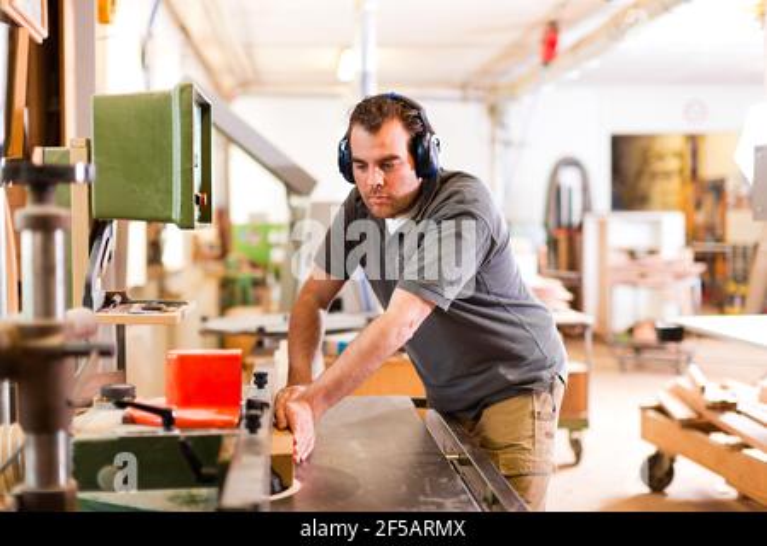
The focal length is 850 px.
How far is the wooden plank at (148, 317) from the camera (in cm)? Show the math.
Edges: (95, 316), (190, 313)
Physical span ≈ 15.0 cm
Apparent span = √((190 - 95)² + (316 - 313)²) = 95 px
Distance = focal length × physical span / apparent span = 850 × 15.0 / 95 = 134.2 cm
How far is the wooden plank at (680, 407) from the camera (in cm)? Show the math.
Edges: (660, 390), (695, 419)
Physical span ≈ 17.2 cm
Apparent span = √((695 - 660)² + (419 - 390)²) = 45 px
Distance = focal length × physical span / apparent span = 850 × 17.2 / 45 = 324.9 cm
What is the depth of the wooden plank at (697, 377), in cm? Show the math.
Edges: (687, 365), (706, 388)
Physical span ≈ 11.4 cm
Apparent span = √((706 - 687)² + (388 - 365)²) = 30 px
Distance = focal length × physical span / apparent span = 850 × 11.4 / 30 = 323.0 cm
